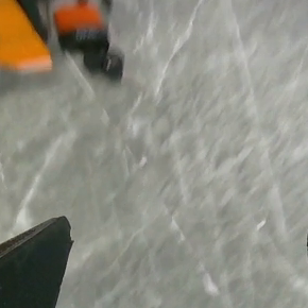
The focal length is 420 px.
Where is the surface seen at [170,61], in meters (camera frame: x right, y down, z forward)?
(0.019, -0.099, 0.454)

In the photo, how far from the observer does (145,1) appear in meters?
0.466

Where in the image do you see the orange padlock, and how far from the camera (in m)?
(79,19), 0.410 m

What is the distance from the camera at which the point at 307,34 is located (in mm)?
526

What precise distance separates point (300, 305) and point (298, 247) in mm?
61

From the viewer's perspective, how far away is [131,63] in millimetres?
439

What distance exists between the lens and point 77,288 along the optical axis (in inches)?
14.28

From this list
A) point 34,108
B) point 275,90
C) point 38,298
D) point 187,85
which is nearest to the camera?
point 38,298

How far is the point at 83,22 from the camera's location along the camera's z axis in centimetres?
41.1

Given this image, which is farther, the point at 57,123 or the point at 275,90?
the point at 275,90

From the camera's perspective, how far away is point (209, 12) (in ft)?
1.601

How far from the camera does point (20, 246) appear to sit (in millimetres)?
117

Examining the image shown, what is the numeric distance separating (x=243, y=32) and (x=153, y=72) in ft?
0.435

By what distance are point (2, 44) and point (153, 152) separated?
161 millimetres

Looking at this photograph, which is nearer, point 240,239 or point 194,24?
point 240,239

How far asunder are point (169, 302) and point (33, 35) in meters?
0.263

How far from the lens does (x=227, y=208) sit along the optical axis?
425 mm

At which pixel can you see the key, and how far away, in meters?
[108, 62], 0.409 meters

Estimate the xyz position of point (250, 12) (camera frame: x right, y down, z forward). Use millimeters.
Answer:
(118, -173, 507)
